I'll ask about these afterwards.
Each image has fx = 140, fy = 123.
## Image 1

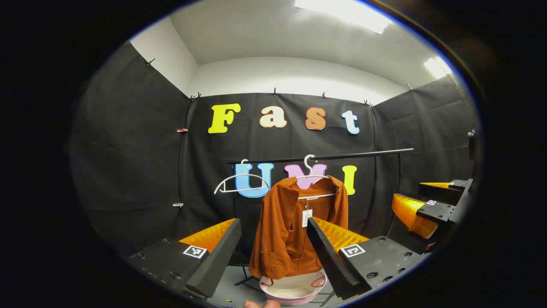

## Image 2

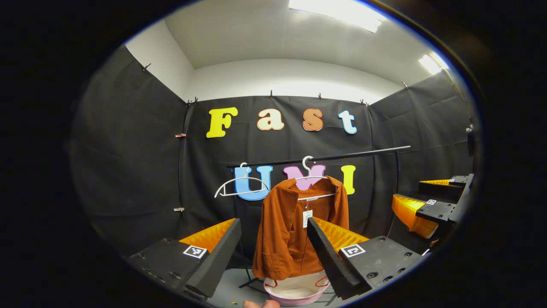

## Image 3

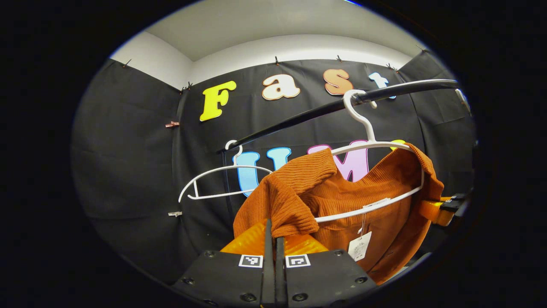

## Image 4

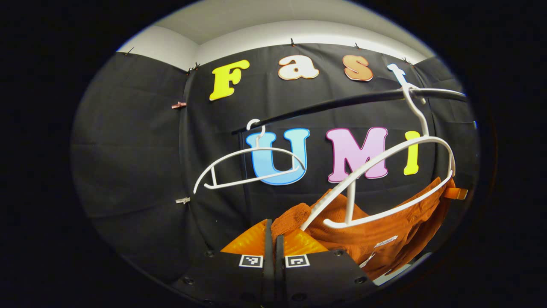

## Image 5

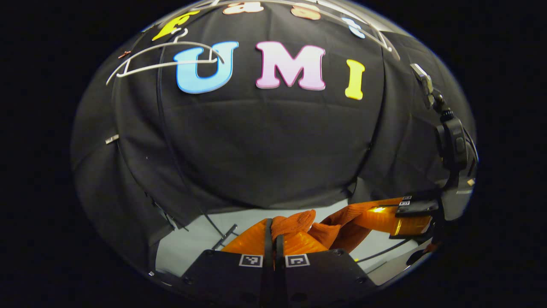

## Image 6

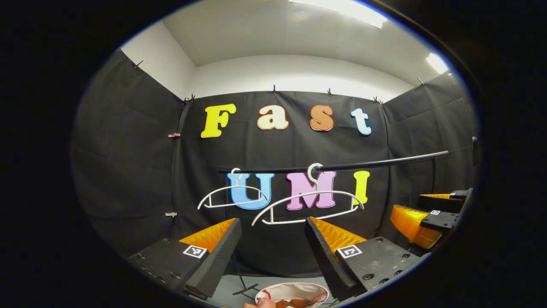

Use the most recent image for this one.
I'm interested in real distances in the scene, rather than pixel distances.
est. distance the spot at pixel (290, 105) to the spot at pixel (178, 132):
95.7 centimetres.
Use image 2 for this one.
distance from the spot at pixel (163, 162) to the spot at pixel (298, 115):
121.9 centimetres.
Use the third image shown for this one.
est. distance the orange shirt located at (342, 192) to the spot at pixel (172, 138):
106.9 centimetres.
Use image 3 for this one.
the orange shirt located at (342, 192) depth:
18.3 centimetres.
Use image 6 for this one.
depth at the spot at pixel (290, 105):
97.7 centimetres.
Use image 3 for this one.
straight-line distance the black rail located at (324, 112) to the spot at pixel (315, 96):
60.8 centimetres.
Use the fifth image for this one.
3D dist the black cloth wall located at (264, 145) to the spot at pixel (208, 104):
36.3 centimetres.
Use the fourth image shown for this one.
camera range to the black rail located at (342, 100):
19.6 centimetres.
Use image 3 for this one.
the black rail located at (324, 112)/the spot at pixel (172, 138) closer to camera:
The black rail located at (324, 112).
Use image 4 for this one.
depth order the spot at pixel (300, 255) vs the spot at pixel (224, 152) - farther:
The spot at pixel (224, 152).
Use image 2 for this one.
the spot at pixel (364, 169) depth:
105.2 centimetres.
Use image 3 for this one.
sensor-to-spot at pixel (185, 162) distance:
79.2 centimetres.
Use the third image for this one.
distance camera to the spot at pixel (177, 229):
64.3 centimetres.
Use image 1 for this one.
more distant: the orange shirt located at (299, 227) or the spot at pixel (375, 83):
The spot at pixel (375, 83).
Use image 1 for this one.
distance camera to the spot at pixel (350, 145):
109.3 centimetres.
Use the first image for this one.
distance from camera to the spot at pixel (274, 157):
107.5 centimetres.
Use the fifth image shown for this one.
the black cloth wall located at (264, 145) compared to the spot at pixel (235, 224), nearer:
The black cloth wall located at (264, 145).
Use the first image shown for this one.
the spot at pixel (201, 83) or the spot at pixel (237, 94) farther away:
The spot at pixel (201, 83).
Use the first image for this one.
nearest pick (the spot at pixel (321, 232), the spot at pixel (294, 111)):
The spot at pixel (321, 232).
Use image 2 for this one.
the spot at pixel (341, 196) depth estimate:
52.5 centimetres.
